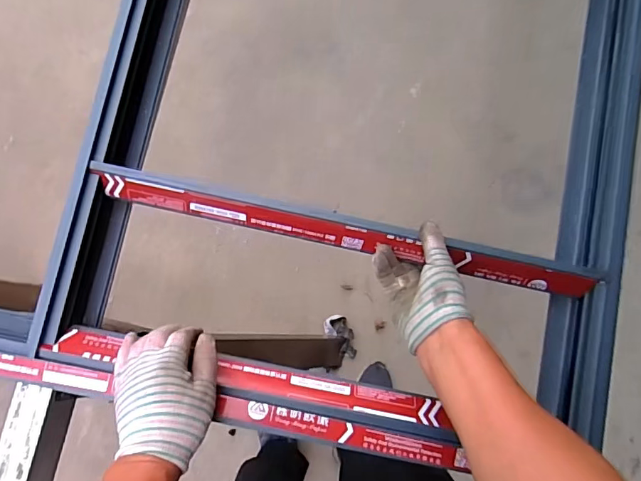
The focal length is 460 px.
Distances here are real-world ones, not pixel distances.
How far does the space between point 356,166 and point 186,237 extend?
1.807 feet

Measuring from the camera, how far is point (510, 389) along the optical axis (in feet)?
1.280

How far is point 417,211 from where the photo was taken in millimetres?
1430

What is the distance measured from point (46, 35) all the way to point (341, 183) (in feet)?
3.223

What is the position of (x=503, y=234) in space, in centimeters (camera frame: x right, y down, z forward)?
(54.9, -1.8, 136.9)

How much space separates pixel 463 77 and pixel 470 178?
0.967 ft

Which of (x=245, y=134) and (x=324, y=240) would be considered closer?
(x=324, y=240)

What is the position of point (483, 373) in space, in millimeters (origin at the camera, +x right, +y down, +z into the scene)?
(144, 117, 404)

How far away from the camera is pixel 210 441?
1261mm

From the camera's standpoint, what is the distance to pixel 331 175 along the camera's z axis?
4.600 feet

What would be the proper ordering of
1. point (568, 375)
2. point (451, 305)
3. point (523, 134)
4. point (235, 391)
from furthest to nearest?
1. point (523, 134)
2. point (568, 375)
3. point (235, 391)
4. point (451, 305)

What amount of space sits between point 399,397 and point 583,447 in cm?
21.5

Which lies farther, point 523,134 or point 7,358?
point 523,134

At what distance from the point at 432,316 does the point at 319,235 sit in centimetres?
16.9

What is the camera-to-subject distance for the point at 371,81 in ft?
4.383

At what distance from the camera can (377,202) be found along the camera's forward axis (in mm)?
1430

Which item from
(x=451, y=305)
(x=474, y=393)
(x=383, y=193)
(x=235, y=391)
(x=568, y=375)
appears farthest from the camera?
(x=383, y=193)

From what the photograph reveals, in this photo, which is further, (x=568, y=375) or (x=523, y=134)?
(x=523, y=134)

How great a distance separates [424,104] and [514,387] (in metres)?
1.122

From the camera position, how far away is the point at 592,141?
600 mm

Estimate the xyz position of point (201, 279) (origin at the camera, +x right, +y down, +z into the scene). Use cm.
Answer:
(-34.3, 11.4, 131.7)

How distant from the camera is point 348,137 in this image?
4.529ft

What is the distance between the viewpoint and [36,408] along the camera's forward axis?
56.1 cm
